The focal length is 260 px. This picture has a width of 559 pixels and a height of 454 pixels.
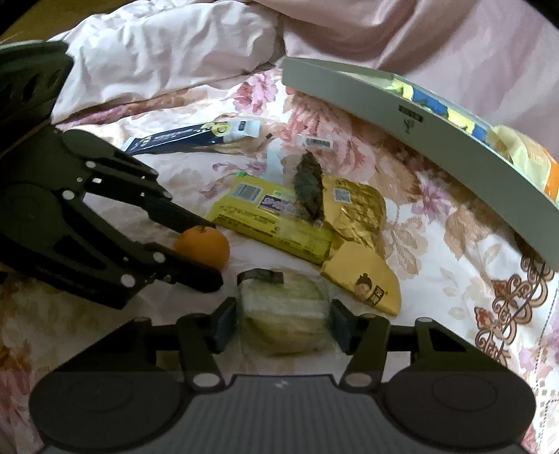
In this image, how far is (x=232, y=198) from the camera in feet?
0.68

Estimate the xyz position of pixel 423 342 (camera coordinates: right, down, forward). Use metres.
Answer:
(0.045, 0.032, 0.069)

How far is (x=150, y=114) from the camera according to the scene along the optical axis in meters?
0.33

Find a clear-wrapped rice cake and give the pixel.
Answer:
[285,312]

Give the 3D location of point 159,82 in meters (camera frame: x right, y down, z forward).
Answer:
(-0.199, -0.259, 0.325)

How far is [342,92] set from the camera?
21.0 centimetres

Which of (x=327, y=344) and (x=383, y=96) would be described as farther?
(x=383, y=96)

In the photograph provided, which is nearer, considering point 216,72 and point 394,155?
point 394,155

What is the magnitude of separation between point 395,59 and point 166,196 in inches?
19.63

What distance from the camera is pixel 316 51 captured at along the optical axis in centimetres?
40.2

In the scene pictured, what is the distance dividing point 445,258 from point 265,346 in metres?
0.17

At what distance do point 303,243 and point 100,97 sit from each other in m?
0.39

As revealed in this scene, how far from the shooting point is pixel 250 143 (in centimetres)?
27.3

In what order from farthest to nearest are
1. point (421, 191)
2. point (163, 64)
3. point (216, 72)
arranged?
point (216, 72) → point (163, 64) → point (421, 191)

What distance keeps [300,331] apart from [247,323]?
26 mm

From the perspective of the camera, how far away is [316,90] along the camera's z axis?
0.24 metres

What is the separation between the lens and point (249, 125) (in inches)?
10.62

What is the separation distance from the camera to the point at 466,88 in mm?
340
